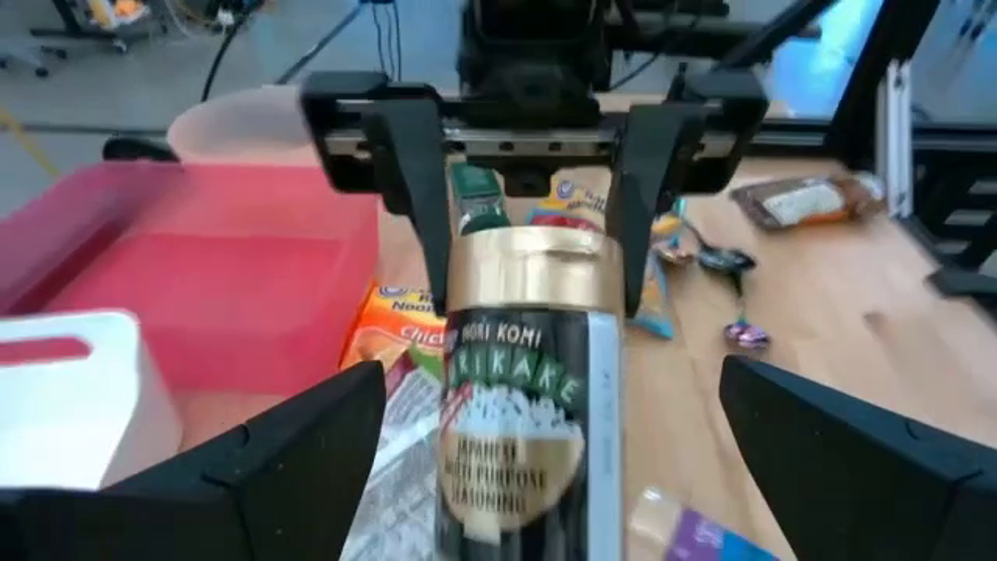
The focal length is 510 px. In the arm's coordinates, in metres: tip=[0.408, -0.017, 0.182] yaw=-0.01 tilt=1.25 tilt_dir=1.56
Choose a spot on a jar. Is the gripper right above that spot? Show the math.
Jar: at (522, 421)
Where the gripper would land: (538, 468)
Offset right in the picture ~ -0.004 m
Offset up in the picture ~ 0.010 m
Picture right, in the arm's axes = (cos(yaw), sin(yaw)) = (cos(-0.01), sin(-0.01)) = (1.000, -0.010)
Picture up, in the arm's axes = (-sin(yaw), cos(yaw)) = (0.010, 1.000)
Move = offset right * picture right + offset up * picture up = -0.004 * (1.000, -0.010) + 0.010 * (0.010, 1.000) = (-0.004, 0.010) m
Goal = tip + move = (0.408, -0.017) + (-0.004, 0.010) = (0.404, -0.007) m
Length of the move = sqrt((-0.004)**2 + 0.010**2) = 0.011 m
Lined up (within 0.02 m)? 0.011 < 0.02, so yes
